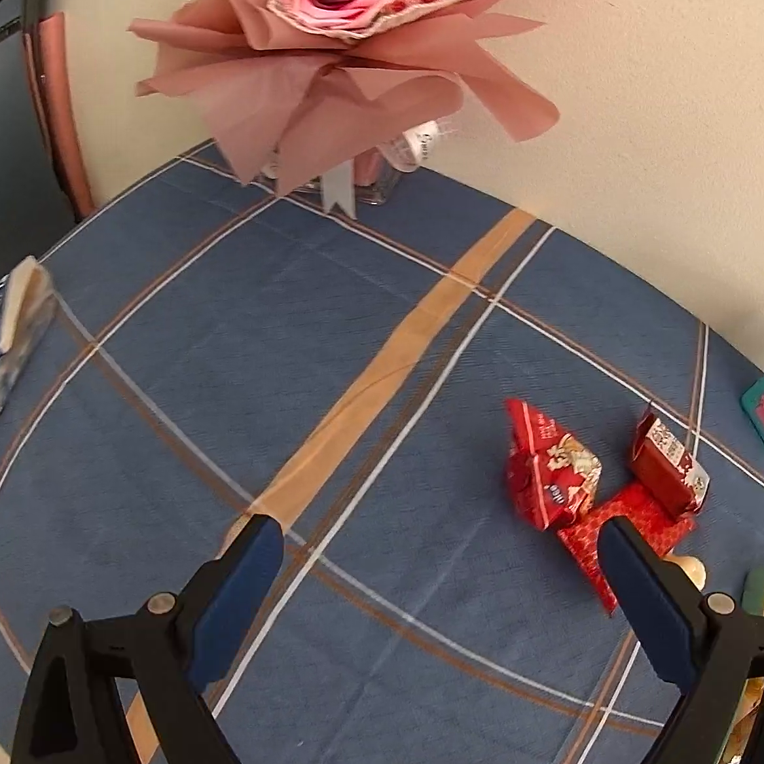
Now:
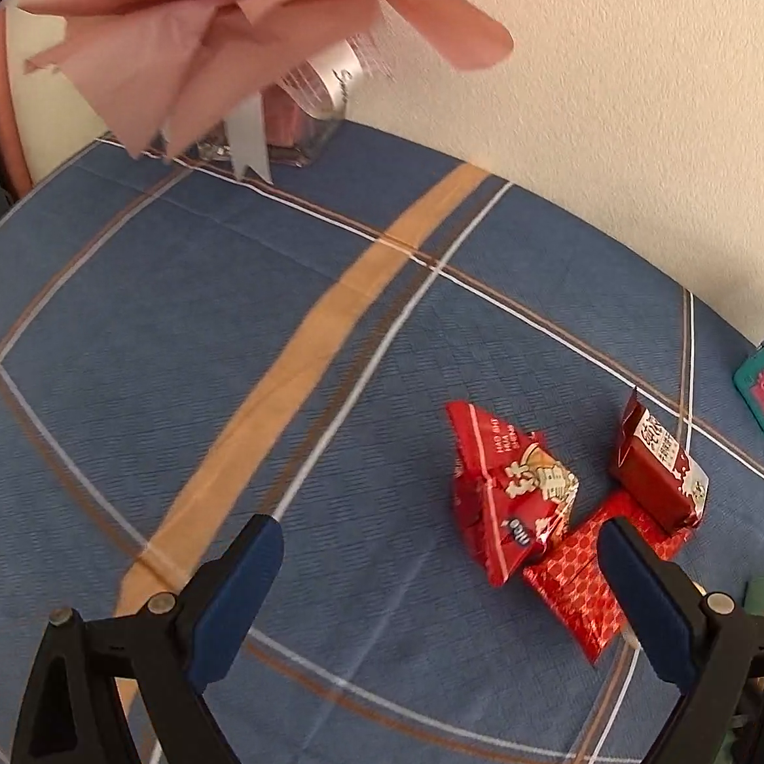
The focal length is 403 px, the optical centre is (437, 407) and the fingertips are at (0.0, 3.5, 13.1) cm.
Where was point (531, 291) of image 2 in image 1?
[569, 321]
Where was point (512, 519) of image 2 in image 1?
[551, 485]
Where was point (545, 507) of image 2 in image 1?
[576, 479]
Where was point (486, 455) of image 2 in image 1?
[533, 439]
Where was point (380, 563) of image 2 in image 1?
[446, 523]
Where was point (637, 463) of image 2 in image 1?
[648, 459]
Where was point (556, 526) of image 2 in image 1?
[583, 500]
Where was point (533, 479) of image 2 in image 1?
[568, 458]
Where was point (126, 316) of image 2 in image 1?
[233, 320]
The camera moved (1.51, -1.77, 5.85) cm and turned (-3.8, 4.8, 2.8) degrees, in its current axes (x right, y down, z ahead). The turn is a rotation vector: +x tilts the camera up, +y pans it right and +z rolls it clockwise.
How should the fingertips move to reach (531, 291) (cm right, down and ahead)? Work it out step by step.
Match in image 1: (569, 321)
Lens distortion: small
With the camera's turn undone = (569, 321) rotated by (3.8, -4.8, -2.8) degrees = (529, 289)
Shift in x = 529 - 531 = -2 px, too small to triangulate
Depth ≈ 25.8 cm
Right of the camera ≈ 6.3 cm
Down from the camera ≈ -7.9 cm
From the fingertips = (right, down, depth) - fingertips = (6.3, -7.9, 25.8) - (0.0, 3.5, 13.1) = (6.3, -11.4, 12.7) cm
Between the fingers? no
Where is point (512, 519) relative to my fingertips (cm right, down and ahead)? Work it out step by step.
Match in image 1: (551, 485)
Lens distortion: small
With the camera's turn undone = (551, 485) rotated by (3.8, -4.8, -2.8) degrees = (517, 452)
Shift in y = 452 - 519 = -67 px
Pixels from centre = 452 - 407 = 45 px
Depth = (focal length · move down - pixels from centre · move ahead) / shift = (403 · (-1.77) - 45 · 5.85) / (-67) = (-713.31 - 263.25) / (-67) = -976.56 / (-67) = 14.6 cm
Right of the camera ≈ 2.8 cm
Down from the camera ≈ 4.2 cm
From the fingertips = (right, down, depth) - fingertips = (2.8, 4.2, 14.6) - (0.0, 3.5, 13.1) = (2.8, 0.7, 1.5) cm
Between the fingers? maybe
